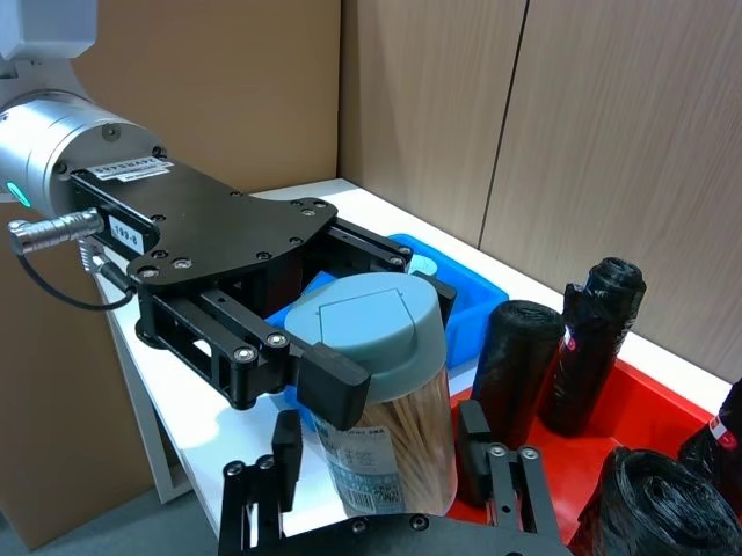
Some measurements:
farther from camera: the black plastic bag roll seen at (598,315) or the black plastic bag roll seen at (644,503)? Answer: the black plastic bag roll seen at (598,315)
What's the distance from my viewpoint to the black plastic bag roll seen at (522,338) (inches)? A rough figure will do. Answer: roughly 10 inches
